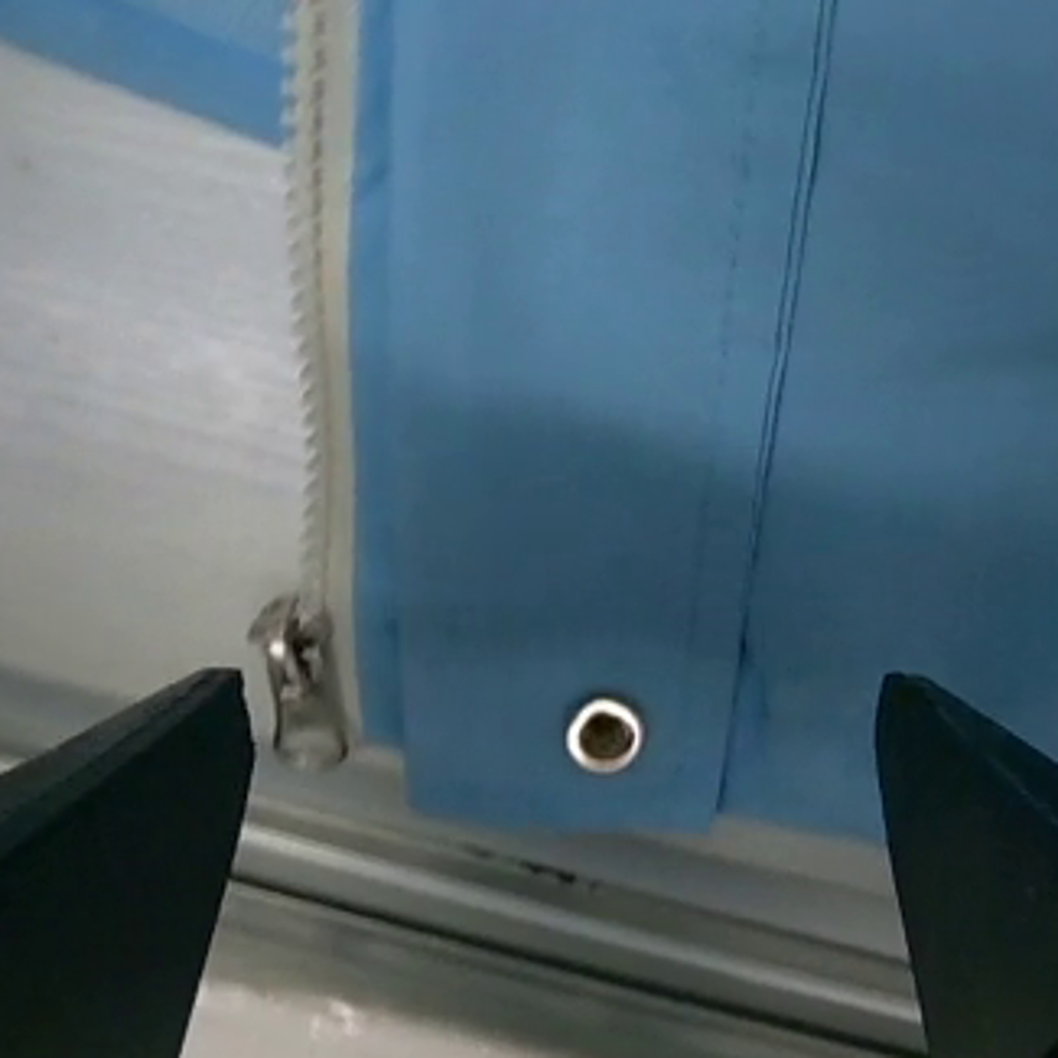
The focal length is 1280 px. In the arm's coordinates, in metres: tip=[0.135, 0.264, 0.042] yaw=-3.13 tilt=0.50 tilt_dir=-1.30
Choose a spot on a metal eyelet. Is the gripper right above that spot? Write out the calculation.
Metal eyelet: at (603, 730)
Going straight down, the gripper lands at: (583, 638)
Error right in the picture ≈ 0.002 m
Error up in the picture ≈ -0.014 m
Picture right, in the arm's axes = (cos(yaw), sin(yaw)) = (cos(-3.13), sin(-3.13)) = (-1.000, -0.012)
Picture up, in the arm's axes = (-sin(yaw), cos(yaw)) = (0.012, -1.000)
Move = error right × picture right + error up × picture up = 0.002 × (-1.000, -0.012) + (-0.014) × (0.012, -1.000) = (-0.002, 0.014) m
Goal = tip + move = (0.135, 0.264) + (-0.002, 0.014) = (0.133, 0.278) m
Length of the move = √((-0.002)² + 0.014²) = 0.014 m
Lined up (within 0.02 m)? 0.014 < 0.02, so yes
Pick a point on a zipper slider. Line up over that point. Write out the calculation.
Zipper slider: at (297, 675)
Going straight down, the gripper lands at: (583, 638)
Error right in the picture ≈ -0.043 m
Error up in the picture ≈ -0.013 m
Picture right, in the arm's axes = (cos(yaw), sin(yaw)) = (cos(-3.13), sin(-3.13)) = (-1.000, -0.012)
Picture up, in the arm's axes = (-sin(yaw), cos(yaw)) = (0.012, -1.000)
Move = error right × picture right + error up × picture up = -0.043 × (-1.000, -0.012) + (-0.013) × (0.012, -1.000) = (0.043, 0.014) m
Goal = tip + move = (0.135, 0.264) + (0.043, 0.014) = (0.178, 0.278) m
Length of the move = √(0.043² + 0.014²) = 0.045 m
Lined up before moving (within 0.02 m)? 0.045 ≥ 0.02, so no
